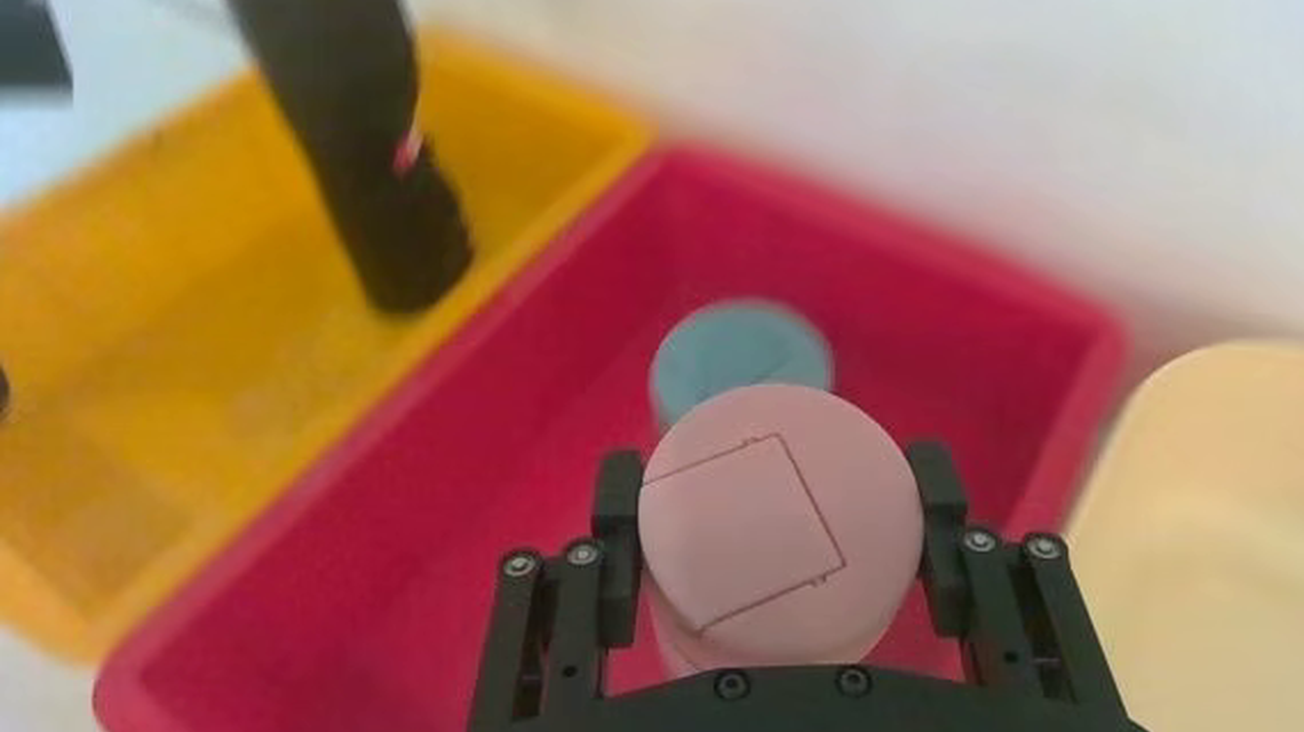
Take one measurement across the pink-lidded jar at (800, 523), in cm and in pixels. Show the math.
Real size: about 4.7 cm
Endpoints: (639, 532), (922, 517)
Size in the image = sqrt((922 - 639)^2 + (532 - 517)^2) = 283 px
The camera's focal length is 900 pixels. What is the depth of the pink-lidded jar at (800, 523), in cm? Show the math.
Depth = focal length * real size / size in the image = 900 * 4.7 / 283 = 14.9 cm
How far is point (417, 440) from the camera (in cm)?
27.3
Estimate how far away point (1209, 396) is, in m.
0.27
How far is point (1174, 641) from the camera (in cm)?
25.6
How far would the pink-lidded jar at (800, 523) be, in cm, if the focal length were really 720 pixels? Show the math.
Depth = focal length * real size / size in the image = 720 * 4.7 / 283 = 12.0 cm
